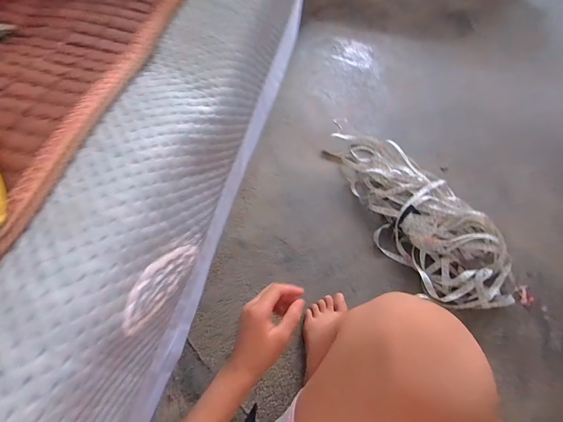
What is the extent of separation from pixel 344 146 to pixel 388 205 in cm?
22.0

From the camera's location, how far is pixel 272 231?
2.191 feet

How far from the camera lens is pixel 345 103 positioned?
0.922 meters

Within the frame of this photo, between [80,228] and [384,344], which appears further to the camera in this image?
[80,228]

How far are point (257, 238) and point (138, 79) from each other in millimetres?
411

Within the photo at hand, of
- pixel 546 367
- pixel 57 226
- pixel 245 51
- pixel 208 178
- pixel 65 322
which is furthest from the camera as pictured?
pixel 546 367

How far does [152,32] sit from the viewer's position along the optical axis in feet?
1.086

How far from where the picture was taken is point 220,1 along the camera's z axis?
38.3 cm

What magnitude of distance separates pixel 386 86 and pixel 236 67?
0.705 metres

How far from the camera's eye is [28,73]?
276 mm

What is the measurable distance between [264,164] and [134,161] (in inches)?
21.34

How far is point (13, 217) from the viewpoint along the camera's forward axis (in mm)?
206

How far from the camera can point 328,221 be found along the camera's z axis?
677 mm

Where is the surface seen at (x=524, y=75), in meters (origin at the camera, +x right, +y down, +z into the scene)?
(0.728, -0.406, 0.938)

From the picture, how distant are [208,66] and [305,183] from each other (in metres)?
0.434

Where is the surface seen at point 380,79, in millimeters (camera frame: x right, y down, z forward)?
(298, -398, 947)

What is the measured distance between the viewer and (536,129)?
36.07 inches

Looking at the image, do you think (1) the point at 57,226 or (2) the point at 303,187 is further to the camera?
(2) the point at 303,187

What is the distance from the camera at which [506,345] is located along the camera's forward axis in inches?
21.84

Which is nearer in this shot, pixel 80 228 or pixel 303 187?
pixel 80 228

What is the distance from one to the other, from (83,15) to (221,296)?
0.457 metres

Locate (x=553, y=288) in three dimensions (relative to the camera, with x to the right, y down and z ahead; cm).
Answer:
(51.2, 14.6, 58.9)

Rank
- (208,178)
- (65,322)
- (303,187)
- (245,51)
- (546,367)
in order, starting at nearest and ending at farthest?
(65,322) → (208,178) → (245,51) → (546,367) → (303,187)
